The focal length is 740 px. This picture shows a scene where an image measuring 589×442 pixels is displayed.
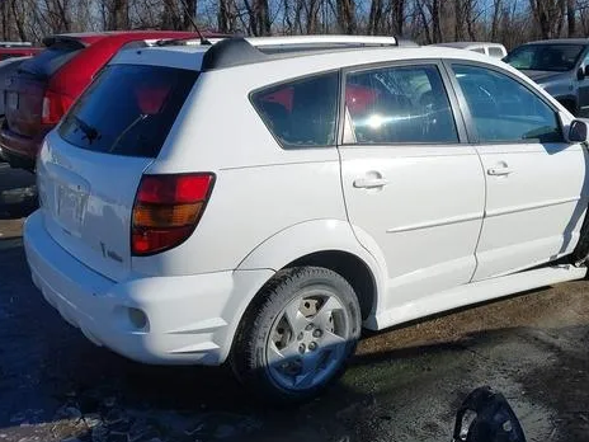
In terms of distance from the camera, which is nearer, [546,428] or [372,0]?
[546,428]

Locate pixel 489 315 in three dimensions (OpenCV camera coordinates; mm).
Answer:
(1278, 621, 4811)

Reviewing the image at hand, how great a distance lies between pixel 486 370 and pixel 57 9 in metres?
34.9

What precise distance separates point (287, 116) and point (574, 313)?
253 cm

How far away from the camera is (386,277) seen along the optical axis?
3875 mm

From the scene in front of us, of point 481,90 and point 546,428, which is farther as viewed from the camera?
point 481,90

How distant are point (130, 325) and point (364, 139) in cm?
148

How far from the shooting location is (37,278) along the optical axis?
4042 mm

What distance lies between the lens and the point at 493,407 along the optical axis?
305cm

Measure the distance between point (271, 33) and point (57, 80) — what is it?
25.8 m

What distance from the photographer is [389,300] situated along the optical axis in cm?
393

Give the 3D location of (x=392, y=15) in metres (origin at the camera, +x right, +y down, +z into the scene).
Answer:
(4.39, -9.15, 32.89)

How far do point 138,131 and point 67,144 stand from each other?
2.16 ft

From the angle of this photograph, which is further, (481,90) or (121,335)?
(481,90)

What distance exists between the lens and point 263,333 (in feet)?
11.4

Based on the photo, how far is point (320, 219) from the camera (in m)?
3.54

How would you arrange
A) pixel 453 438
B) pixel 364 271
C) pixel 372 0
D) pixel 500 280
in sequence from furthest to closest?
pixel 372 0, pixel 500 280, pixel 364 271, pixel 453 438

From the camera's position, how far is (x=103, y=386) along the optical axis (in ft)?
12.9

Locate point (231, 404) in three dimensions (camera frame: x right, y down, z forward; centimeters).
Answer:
(-31, 91, 372)

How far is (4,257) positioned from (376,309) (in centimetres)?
363

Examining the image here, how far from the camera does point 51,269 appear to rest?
3755 millimetres

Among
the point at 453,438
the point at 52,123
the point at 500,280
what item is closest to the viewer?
the point at 453,438

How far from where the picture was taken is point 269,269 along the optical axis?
3.41 metres
